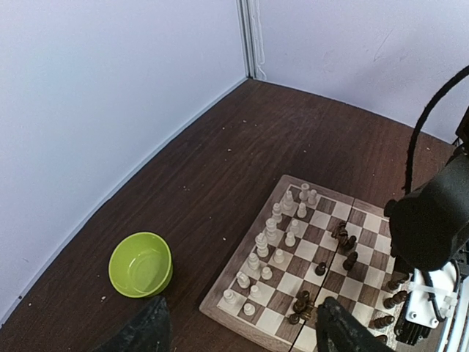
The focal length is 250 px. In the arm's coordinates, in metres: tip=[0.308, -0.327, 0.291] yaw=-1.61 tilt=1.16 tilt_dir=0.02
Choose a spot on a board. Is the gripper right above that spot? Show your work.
Board: at (360, 290)
Spot straight below the gripper: (266, 349)
Offset right in the image ~ 0.142 m
Offset up in the image ~ 0.071 m
Image right, in the arm's axes = (cos(yaw), sin(yaw)) = (cos(-1.61), sin(-1.61)) = (-0.039, -0.999)
Image up, in the arm's axes = (-sin(yaw), cos(yaw)) = (0.999, -0.039)
Move = offset right * image right + offset up * image up = 0.142 * (-0.039, -0.999) + 0.071 * (0.999, -0.039) = (0.065, -0.145) m
New position = tip + move = (0.308, -0.327) + (0.065, -0.145) = (0.373, -0.472) m
Length of the move = sqrt(0.065**2 + (-0.145)**2) = 0.159 m
Lined up (within 0.02 m)? 0.159 >= 0.02, so no
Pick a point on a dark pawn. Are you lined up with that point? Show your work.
Dark pawn: at (350, 260)
Spot straight below the gripper: (266, 349)
Offset right in the image ~ 0.130 m
Offset up in the image ~ 0.115 m
Image right, in the arm's axes = (cos(yaw), sin(yaw)) = (cos(-1.61), sin(-1.61)) = (-0.039, -0.999)
Image up, in the arm's axes = (-sin(yaw), cos(yaw)) = (0.999, -0.039)
Move = offset right * image right + offset up * image up = 0.130 * (-0.039, -0.999) + 0.115 * (0.999, -0.039) = (0.110, -0.134) m
New position = tip + move = (0.308, -0.327) + (0.110, -0.134) = (0.418, -0.461) m
Length of the move = sqrt(0.110**2 + (-0.134)**2) = 0.173 m
Lined up (within 0.02 m)? 0.173 >= 0.02, so no
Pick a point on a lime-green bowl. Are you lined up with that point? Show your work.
Lime-green bowl: at (141, 263)
Spot straight below the gripper: (266, 349)
Offset right in the image ~ -0.213 m
Offset up in the image ~ 0.134 m
Image right, in the arm's axes = (cos(yaw), sin(yaw)) = (cos(-1.61), sin(-1.61)) = (-0.039, -0.999)
Image up, in the arm's axes = (-sin(yaw), cos(yaw)) = (0.999, -0.039)
Move = offset right * image right + offset up * image up = -0.213 * (-0.039, -0.999) + 0.134 * (0.999, -0.039) = (0.142, 0.208) m
New position = tip + move = (0.308, -0.327) + (0.142, 0.208) = (0.450, -0.119) m
Length of the move = sqrt(0.142**2 + 0.208**2) = 0.252 m
Lined up (within 0.02 m)? 0.252 >= 0.02, so no
